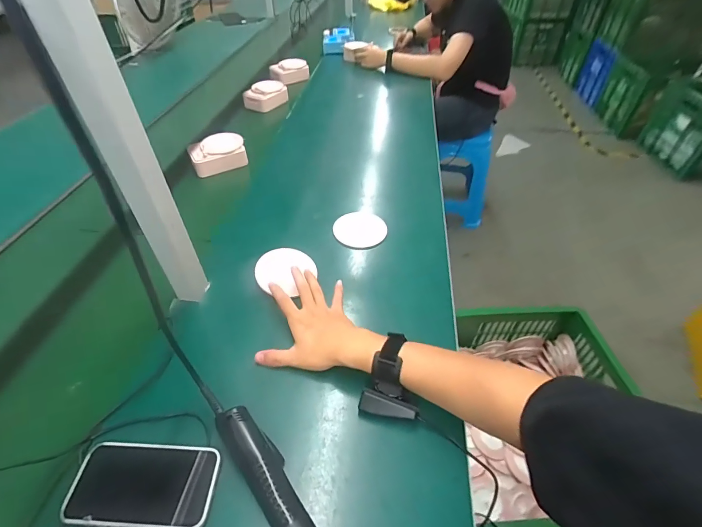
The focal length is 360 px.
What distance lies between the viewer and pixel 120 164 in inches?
15.42

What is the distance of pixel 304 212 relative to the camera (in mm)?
1210

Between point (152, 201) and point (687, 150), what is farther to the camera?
point (687, 150)

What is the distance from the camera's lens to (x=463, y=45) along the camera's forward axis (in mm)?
1169

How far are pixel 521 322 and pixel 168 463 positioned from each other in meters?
0.874

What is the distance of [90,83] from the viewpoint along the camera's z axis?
0.336 metres

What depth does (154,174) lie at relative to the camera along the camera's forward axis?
1.403 ft

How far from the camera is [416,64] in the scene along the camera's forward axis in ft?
3.808

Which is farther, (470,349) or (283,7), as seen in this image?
(283,7)

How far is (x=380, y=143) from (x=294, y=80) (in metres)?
0.440

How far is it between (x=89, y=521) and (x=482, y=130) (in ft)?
5.049

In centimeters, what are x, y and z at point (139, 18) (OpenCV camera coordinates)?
(-81.1, -93.9, 131.4)

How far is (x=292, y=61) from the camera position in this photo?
3.994 feet

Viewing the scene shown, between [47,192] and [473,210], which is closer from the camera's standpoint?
[47,192]

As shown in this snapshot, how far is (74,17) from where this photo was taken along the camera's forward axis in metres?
0.304

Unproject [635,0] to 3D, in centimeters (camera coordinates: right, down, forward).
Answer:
(153.7, -142.3, 193.5)

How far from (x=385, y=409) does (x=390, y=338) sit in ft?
0.278

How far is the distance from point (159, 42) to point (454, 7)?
3.789 ft

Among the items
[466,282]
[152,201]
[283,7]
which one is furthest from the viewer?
[283,7]

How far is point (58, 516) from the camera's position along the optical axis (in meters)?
0.356

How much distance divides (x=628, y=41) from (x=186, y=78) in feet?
7.680

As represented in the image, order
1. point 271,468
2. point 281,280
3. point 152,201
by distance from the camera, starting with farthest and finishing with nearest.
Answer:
point 281,280, point 152,201, point 271,468

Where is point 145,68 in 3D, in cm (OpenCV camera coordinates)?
(-83.6, -79.1, 139.6)
